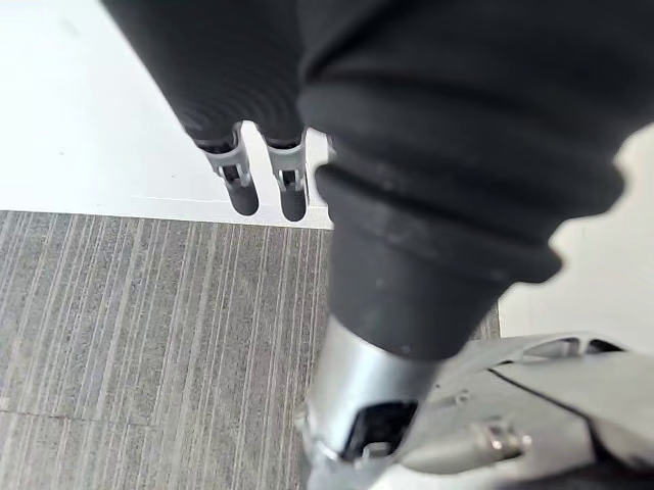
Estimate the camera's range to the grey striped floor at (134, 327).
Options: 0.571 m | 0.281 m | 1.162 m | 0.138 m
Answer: 0.571 m
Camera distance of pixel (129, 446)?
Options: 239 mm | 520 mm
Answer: 520 mm
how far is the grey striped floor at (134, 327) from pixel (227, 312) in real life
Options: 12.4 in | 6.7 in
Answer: 6.7 in
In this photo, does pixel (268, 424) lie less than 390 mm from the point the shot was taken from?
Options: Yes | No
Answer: No
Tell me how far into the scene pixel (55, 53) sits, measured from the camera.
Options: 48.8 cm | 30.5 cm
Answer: 30.5 cm
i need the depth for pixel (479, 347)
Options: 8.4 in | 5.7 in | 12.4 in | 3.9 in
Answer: 8.4 in
